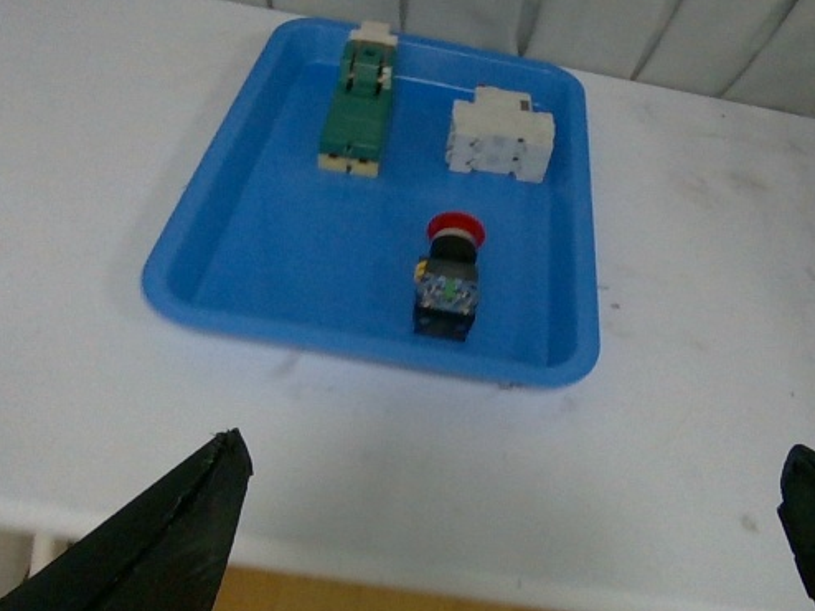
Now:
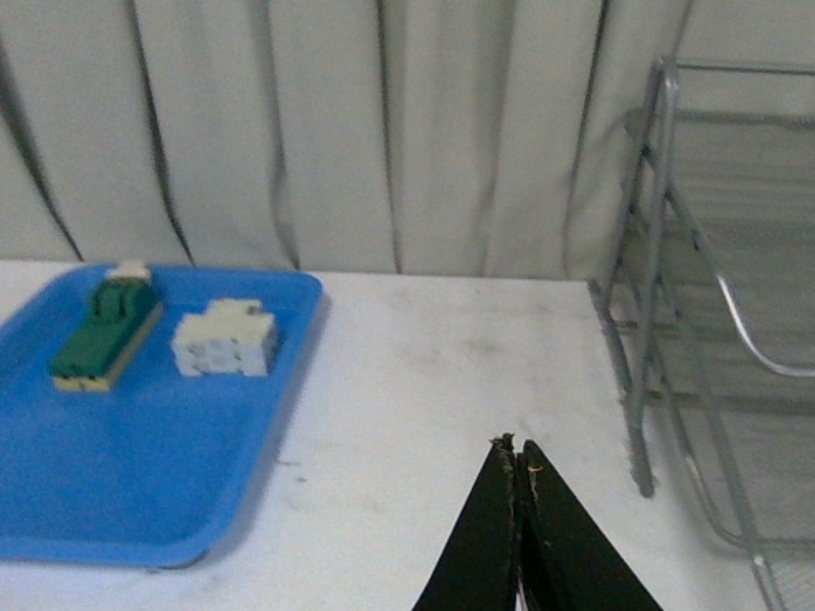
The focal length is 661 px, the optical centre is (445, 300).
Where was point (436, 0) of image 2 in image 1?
out of view
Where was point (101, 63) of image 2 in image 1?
out of view
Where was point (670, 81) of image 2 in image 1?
out of view
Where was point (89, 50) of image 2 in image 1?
out of view
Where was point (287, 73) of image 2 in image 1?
out of view
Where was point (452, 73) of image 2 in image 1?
out of view
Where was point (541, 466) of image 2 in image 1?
on the gripper
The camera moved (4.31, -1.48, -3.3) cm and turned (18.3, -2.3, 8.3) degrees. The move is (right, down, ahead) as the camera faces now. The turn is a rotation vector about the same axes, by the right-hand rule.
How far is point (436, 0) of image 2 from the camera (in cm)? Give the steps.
Match in image 1: out of view, so can't triangulate
Depth by eye ≈ 52.7 cm
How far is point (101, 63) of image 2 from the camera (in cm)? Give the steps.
Match in image 1: out of view, so can't triangulate
Depth by eye ≈ 57.0 cm
